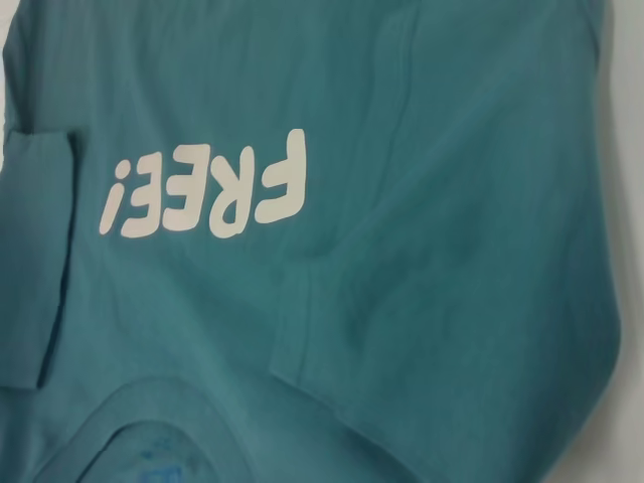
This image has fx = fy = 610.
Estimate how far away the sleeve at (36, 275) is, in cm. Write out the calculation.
Physical span ≈ 19.5 cm
Edge pixels: (36, 135), (36, 385)
Span in the image = 385 - 135 = 250 px
Depth = focal length · physical span / span in the image = 610 · 19.5 / 250 = 47.6 cm
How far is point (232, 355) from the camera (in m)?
0.314
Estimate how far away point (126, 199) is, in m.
0.406
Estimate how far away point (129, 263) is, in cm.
38.9
